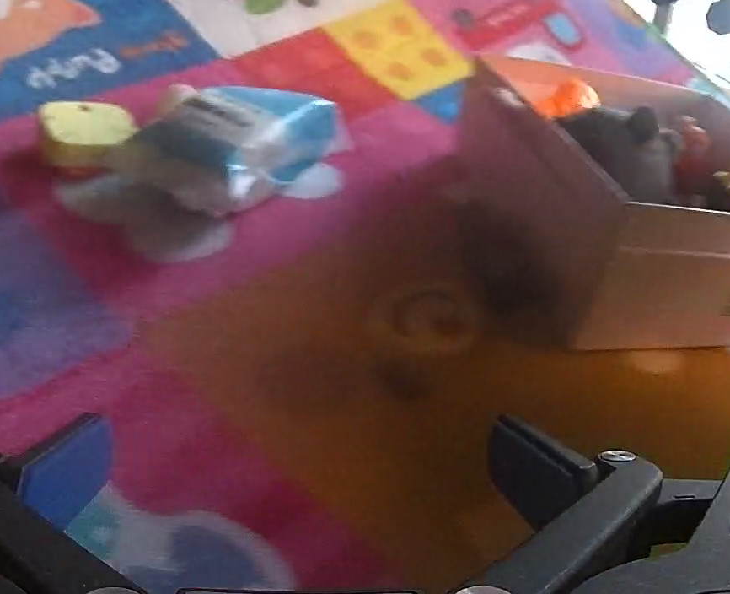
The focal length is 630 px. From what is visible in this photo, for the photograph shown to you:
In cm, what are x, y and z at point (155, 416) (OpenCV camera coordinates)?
(-6.8, 4.0, 19.8)

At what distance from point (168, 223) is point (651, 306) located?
0.728 feet

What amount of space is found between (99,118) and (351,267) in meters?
0.168

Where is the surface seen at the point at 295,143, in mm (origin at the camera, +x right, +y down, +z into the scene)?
(-35, -78, 312)

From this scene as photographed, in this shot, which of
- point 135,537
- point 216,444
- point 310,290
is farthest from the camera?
point 310,290

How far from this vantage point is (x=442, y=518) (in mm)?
183

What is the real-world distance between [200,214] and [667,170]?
9.25 inches

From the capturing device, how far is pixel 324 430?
0.204m

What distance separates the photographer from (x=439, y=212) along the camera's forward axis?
0.336 meters

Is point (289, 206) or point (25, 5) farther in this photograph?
point (25, 5)

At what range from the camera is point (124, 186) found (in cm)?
31.3

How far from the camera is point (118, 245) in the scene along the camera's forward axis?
0.271 metres

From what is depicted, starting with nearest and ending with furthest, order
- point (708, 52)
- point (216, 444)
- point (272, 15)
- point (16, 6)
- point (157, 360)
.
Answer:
point (216, 444)
point (157, 360)
point (16, 6)
point (272, 15)
point (708, 52)

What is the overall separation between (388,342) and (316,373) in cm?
3.4

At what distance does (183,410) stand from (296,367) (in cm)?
4.5

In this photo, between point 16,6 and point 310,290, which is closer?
point 310,290

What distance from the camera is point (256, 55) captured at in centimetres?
44.2

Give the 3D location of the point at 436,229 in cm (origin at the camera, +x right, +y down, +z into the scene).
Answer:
(3.6, -3.4, 31.9)

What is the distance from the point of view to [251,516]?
173 mm

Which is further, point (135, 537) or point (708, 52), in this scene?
point (708, 52)

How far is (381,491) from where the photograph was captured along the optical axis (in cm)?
18.8

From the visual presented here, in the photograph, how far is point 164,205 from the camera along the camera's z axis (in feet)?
0.994

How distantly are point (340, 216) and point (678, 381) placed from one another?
7.16 inches
